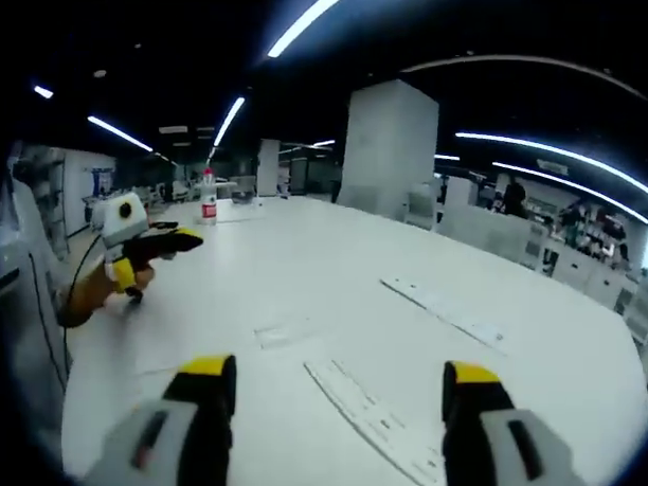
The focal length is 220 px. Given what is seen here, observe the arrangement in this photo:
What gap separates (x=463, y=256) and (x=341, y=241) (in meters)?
0.313

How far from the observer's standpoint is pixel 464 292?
13.16 inches

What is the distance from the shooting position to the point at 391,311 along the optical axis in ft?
0.905

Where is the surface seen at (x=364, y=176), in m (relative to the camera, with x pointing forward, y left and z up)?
(1.576, -0.295, 0.496)

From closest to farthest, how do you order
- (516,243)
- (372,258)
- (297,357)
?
1. (297,357)
2. (372,258)
3. (516,243)

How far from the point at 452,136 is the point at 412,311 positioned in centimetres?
307.9

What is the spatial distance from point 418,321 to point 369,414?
152 mm

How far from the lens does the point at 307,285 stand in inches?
11.87

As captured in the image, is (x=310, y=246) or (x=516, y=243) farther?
(x=516, y=243)

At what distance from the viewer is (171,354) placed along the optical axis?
0.167m

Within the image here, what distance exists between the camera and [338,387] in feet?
0.570

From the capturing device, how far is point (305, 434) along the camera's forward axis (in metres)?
0.129

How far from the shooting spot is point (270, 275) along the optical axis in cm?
30.8

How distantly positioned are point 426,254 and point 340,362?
1.083 ft

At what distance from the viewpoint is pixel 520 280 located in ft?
1.373

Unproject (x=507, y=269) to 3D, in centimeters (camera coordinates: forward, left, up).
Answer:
(46.0, -50.8, -6.5)

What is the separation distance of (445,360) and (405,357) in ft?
0.179

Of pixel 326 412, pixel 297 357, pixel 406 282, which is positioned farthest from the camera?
pixel 406 282

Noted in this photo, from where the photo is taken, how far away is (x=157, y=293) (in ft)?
0.759

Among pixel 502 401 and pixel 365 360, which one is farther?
pixel 365 360

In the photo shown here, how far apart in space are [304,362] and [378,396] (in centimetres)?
8.0

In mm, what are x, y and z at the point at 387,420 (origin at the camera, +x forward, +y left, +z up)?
(144, -53, -156)

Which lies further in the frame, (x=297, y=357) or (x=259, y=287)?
(x=259, y=287)
